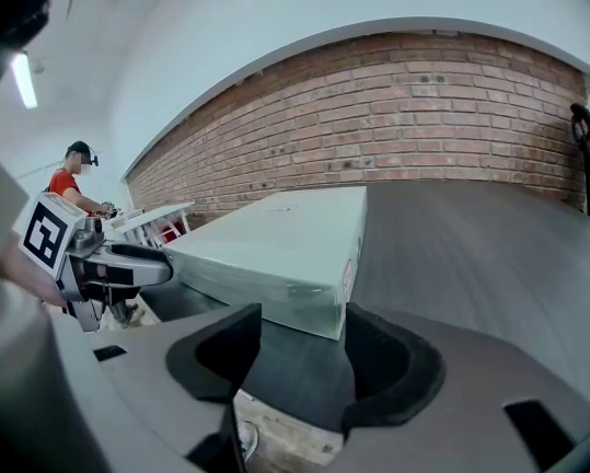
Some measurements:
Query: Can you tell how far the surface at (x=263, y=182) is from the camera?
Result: around 95.8cm
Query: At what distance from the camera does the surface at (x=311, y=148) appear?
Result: around 74.6cm
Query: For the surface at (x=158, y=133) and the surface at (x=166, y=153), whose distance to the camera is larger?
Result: the surface at (x=166, y=153)
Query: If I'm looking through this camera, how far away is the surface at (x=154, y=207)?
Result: around 195.9cm
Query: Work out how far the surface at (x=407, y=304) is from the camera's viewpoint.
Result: around 13.2cm
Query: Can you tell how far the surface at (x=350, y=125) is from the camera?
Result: around 61.8cm
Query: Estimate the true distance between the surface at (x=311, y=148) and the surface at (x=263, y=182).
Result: around 36.3cm
